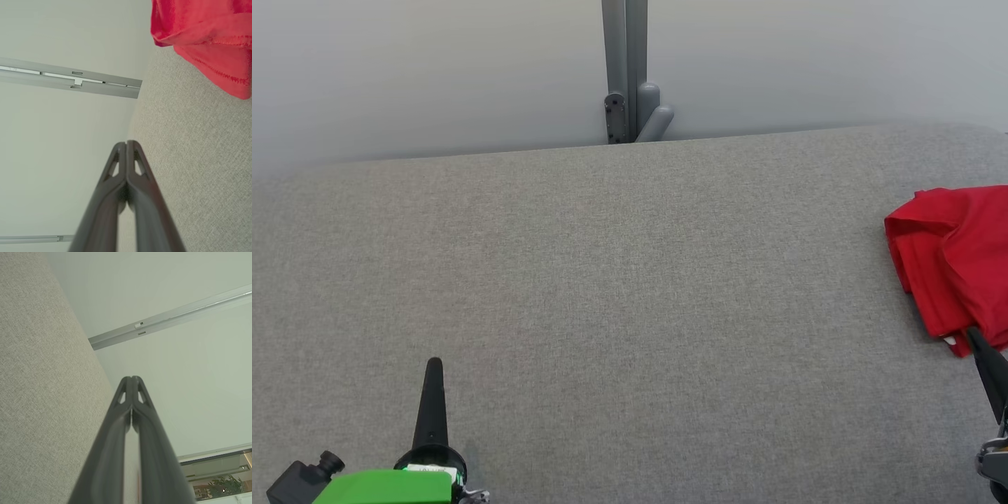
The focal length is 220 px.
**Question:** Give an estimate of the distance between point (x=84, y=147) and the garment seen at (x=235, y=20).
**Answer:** about 85.0 cm

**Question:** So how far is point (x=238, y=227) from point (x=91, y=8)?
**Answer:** about 65.3 cm

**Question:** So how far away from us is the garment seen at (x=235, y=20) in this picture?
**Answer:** about 11.9 cm

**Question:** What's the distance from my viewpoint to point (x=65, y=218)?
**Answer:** about 119.5 cm

